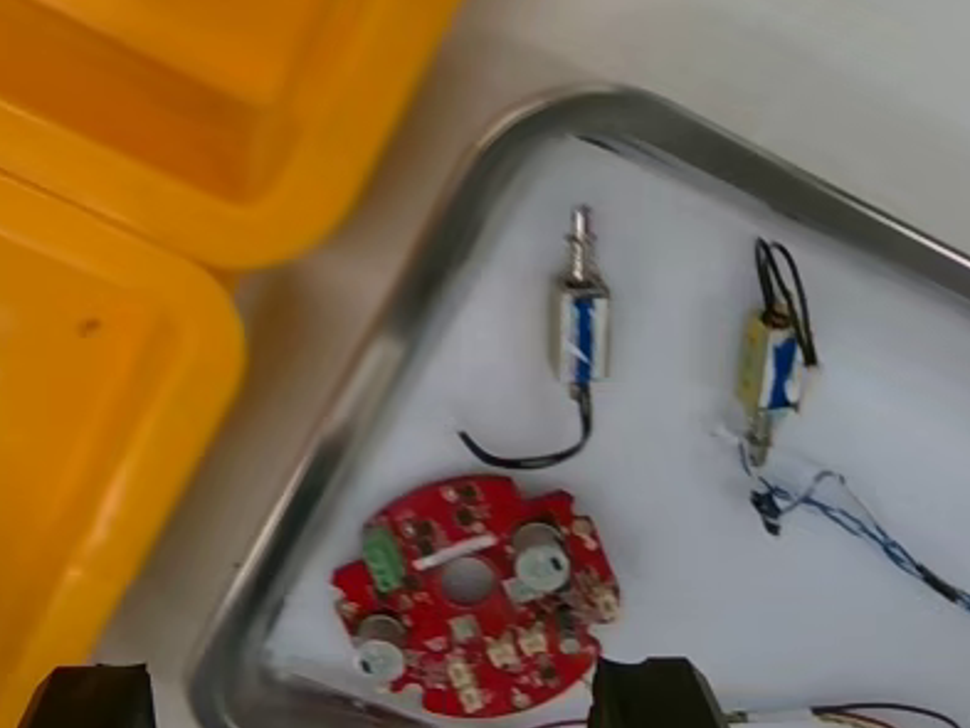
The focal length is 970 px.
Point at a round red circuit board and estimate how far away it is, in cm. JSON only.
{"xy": [487, 595], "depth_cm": 32.5}
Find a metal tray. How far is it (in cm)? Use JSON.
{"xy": [230, 684], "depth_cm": 32.1}
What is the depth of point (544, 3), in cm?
26.5
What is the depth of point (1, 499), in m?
0.315
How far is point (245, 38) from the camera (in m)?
0.264
